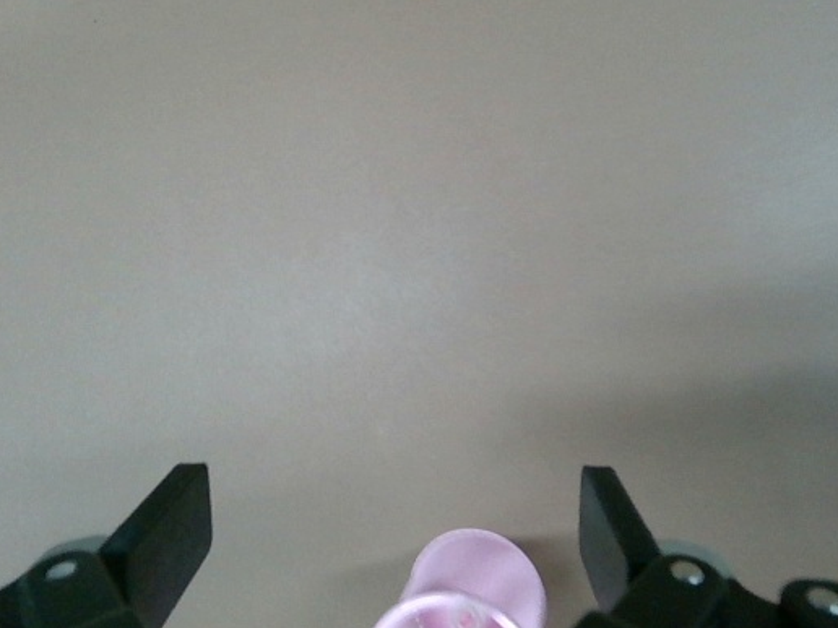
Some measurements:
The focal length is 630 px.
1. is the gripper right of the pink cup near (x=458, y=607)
No.
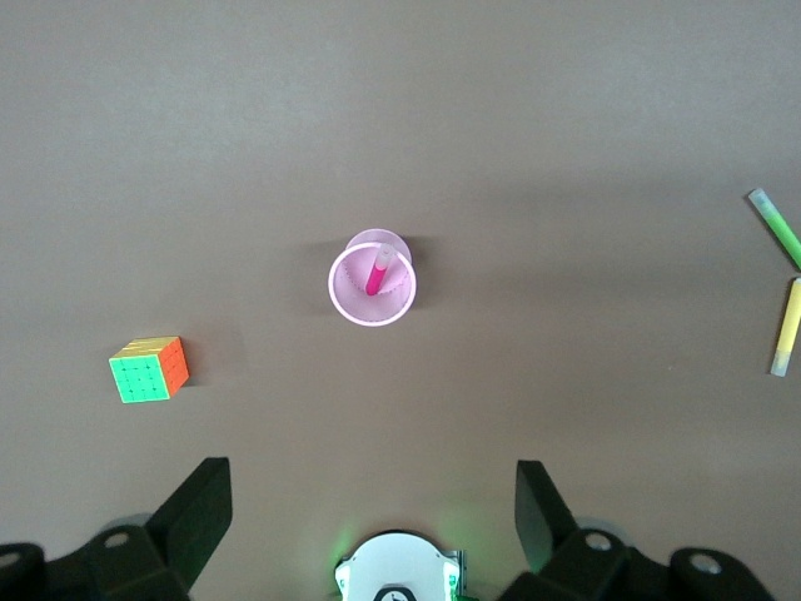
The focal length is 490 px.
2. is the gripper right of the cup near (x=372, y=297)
Yes.
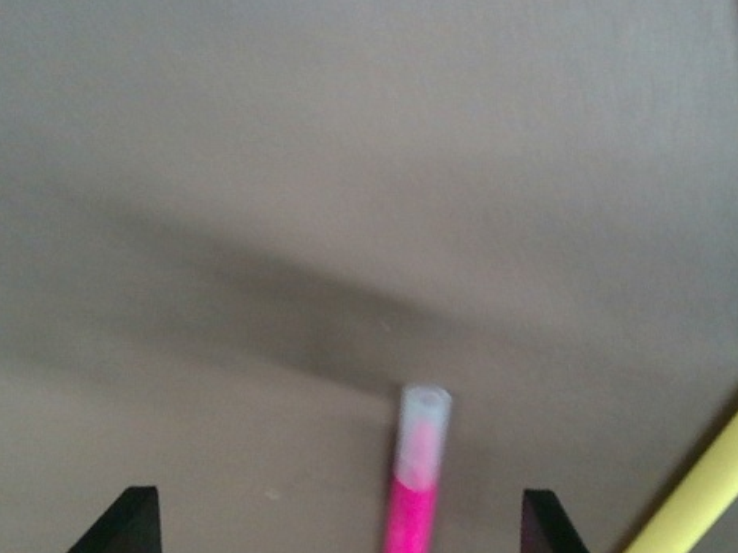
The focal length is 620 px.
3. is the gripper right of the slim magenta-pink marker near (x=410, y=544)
No.
